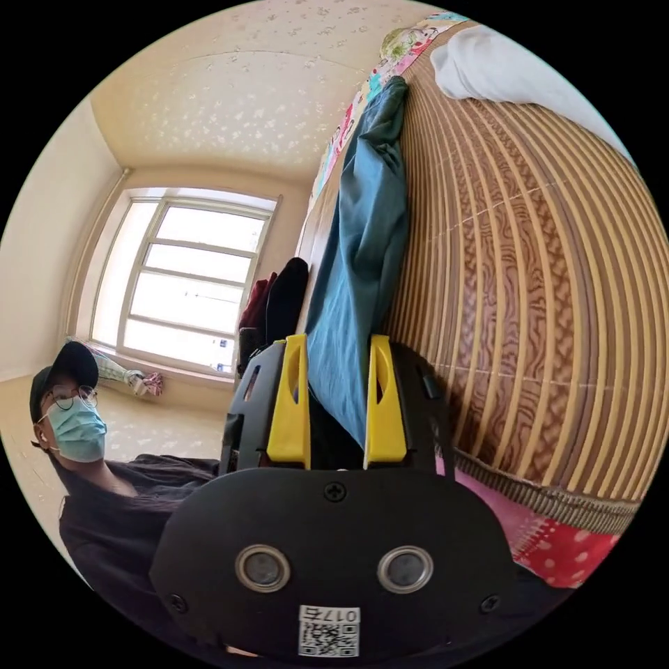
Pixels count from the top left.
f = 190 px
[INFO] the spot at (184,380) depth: 4.0 feet.
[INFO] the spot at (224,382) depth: 4.3 feet.
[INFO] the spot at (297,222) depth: 4.7 feet.
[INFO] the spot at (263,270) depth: 4.6 feet.
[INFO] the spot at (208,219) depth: 4.4 feet.
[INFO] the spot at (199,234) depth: 4.4 feet.
